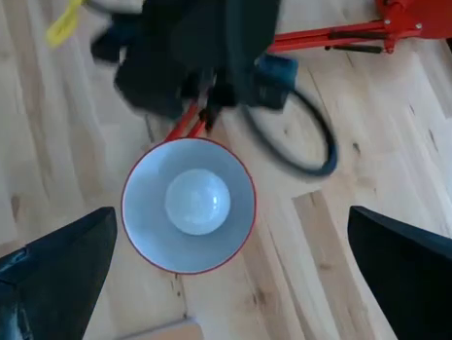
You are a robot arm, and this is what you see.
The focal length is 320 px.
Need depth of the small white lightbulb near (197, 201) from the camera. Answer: 11.3 inches
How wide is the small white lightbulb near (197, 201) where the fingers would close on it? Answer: 2.3 inches
